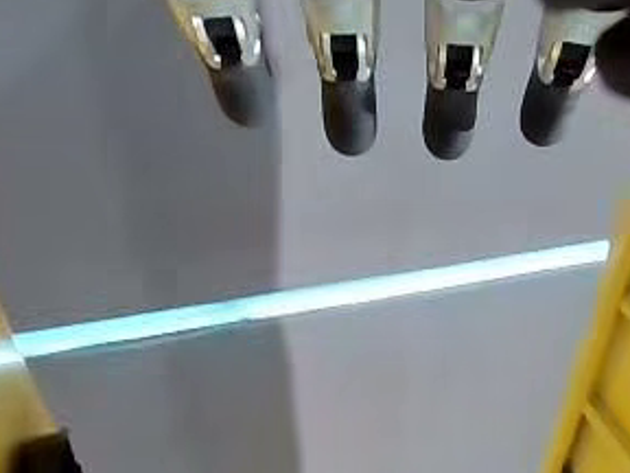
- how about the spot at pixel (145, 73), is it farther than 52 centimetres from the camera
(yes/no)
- Yes.
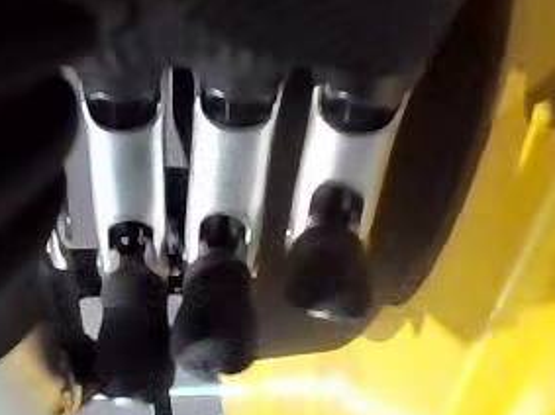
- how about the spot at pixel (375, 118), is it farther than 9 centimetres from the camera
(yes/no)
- Yes.
